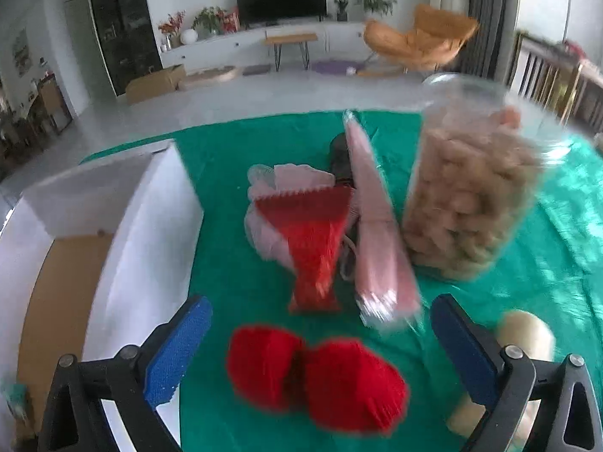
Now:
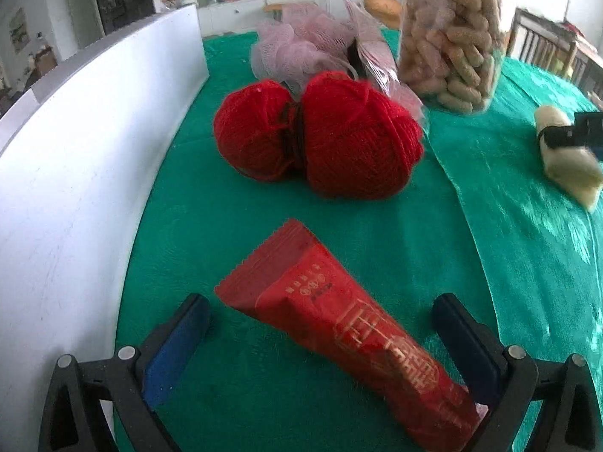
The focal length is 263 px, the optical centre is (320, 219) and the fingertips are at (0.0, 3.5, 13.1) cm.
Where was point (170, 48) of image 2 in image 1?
[155, 226]
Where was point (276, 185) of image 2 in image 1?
[277, 413]
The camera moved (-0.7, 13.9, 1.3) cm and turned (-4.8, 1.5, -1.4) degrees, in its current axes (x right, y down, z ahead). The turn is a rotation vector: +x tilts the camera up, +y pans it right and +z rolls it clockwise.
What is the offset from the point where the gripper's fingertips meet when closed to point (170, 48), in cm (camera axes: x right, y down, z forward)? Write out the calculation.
Same point in image 1: (155, 226)
Lens distortion: too large to triangulate
Depth: about 15.5 cm
Right of the camera: about -12.4 cm
Down from the camera: about -14.1 cm
From the fingertips = (right, down, depth) - fingertips = (-12.4, -14.1, 15.5) - (0.0, 3.5, 13.1) = (-12.4, -17.6, 2.4) cm
Between the fingers? no
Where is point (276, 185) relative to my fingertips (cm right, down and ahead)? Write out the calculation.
Same point in image 1: (277, 413)
Lens distortion: too large to triangulate
Depth: about 15.0 cm
Right of the camera = (x - centre x) * depth / focal length = (276 - 320) * 15.0 / 263 = -2.5 cm
Down from the camera = (y - centre y) * depth / focal length = (185 - 219) * 15.0 / 263 = -1.9 cm
From the fingertips = (right, down, depth) - fingertips = (-2.5, -1.9, 15.0) - (0.0, 3.5, 13.1) = (-2.5, -5.4, 1.9) cm
Between the fingers? no
